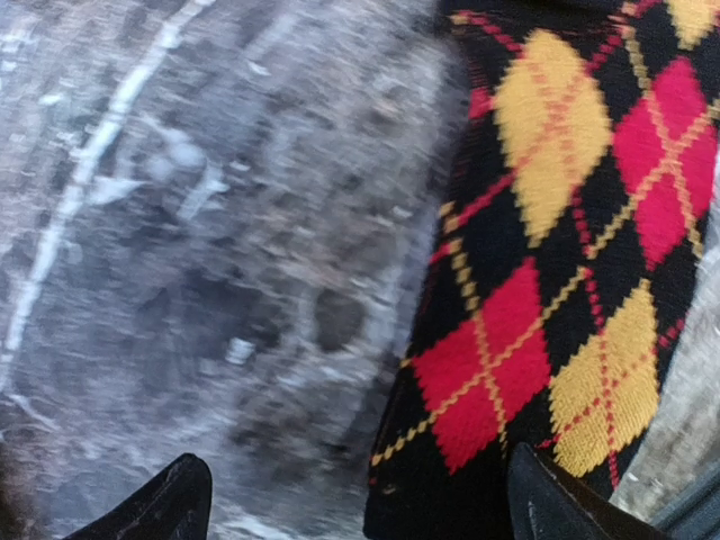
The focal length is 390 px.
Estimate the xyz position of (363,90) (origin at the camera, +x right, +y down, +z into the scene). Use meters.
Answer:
(0.003, -0.047, 0.094)

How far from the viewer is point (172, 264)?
10.4cm

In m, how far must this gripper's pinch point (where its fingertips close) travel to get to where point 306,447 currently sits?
0.02

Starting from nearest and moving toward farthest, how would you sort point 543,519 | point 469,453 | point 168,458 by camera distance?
point 543,519
point 469,453
point 168,458

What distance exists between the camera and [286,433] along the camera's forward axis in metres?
0.10

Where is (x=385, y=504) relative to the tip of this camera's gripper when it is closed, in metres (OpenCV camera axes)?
(0.008, 0.014, 0.004)

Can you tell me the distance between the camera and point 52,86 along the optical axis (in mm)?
107

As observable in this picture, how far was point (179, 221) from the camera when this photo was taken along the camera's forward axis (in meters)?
0.10

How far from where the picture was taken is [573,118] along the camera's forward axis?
0.08m

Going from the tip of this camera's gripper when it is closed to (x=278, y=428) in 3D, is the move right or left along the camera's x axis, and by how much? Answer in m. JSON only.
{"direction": "left", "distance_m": 0.023}

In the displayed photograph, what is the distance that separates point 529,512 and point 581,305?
0.05m

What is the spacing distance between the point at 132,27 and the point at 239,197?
79 millimetres

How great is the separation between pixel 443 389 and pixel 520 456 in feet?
0.09

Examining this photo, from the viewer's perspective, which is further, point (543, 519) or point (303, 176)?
point (303, 176)

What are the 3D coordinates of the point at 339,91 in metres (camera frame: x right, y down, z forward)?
(-0.003, -0.047, 0.094)

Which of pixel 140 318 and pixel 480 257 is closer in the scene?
pixel 480 257

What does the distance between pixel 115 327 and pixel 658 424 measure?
17.8 centimetres

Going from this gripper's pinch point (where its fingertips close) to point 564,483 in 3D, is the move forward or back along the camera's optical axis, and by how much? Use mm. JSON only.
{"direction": "back", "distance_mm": 26}

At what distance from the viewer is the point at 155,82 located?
10.1 cm

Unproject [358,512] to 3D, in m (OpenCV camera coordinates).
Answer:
(0.002, 0.074, 0.103)

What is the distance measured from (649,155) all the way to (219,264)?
0.390 ft

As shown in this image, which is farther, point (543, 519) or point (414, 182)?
point (414, 182)

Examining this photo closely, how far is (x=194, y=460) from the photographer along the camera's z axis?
0.272 feet

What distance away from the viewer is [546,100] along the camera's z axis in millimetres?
79

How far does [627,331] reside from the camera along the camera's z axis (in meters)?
0.08

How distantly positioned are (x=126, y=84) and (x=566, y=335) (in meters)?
0.15

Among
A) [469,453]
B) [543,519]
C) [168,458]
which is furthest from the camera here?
[168,458]
